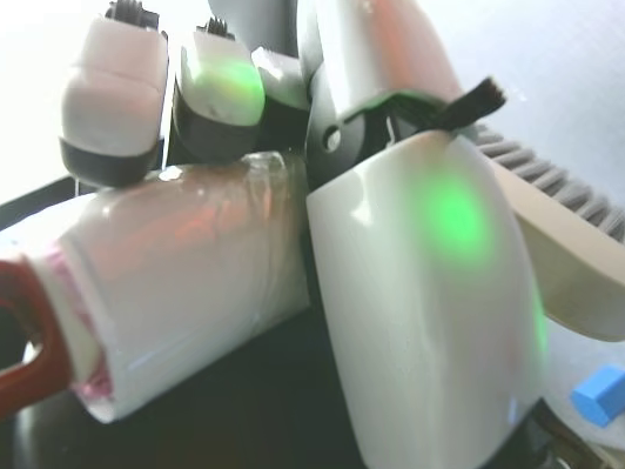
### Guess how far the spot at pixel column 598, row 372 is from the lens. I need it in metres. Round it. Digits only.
0.27

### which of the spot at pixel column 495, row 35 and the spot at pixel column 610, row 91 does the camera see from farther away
spot at pixel column 495, row 35

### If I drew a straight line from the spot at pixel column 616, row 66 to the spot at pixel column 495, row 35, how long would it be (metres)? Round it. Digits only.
0.08

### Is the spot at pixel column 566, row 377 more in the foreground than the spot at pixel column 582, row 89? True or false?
false

